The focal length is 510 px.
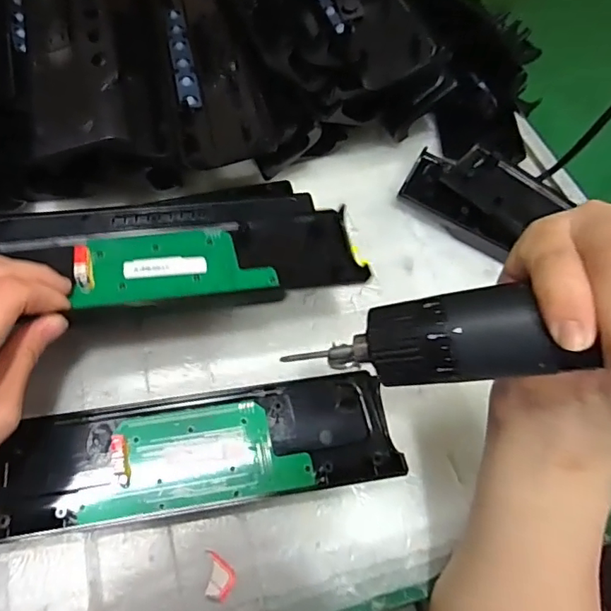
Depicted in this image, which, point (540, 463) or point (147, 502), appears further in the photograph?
point (147, 502)

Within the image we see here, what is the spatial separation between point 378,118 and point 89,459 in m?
0.349

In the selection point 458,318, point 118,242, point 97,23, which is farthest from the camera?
point 97,23

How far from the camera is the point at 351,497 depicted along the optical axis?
0.339m

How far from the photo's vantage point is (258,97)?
0.380 metres

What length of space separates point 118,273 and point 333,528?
197 millimetres

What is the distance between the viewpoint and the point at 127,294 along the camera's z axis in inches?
11.28

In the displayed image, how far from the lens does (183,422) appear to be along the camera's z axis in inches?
12.85

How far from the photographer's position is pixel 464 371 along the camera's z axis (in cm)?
20.8

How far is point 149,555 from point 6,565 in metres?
0.079

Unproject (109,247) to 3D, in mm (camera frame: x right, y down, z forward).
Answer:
(-122, -36, 299)

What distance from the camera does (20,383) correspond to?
24.1 cm

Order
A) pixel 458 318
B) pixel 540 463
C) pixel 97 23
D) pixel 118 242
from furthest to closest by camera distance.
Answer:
pixel 97 23, pixel 118 242, pixel 540 463, pixel 458 318

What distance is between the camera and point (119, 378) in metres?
0.342

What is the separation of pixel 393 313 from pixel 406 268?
20.5cm

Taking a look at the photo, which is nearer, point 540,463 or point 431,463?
point 540,463

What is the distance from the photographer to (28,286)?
0.764ft

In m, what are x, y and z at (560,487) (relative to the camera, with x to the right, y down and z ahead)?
(0.105, 0.075, 0.255)

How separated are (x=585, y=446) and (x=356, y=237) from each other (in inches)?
8.75

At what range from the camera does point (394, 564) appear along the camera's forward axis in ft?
1.100

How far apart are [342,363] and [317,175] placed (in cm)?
25.2

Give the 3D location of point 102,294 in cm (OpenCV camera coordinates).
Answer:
(-11.7, -0.7, 28.2)

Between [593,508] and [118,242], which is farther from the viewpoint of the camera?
[118,242]
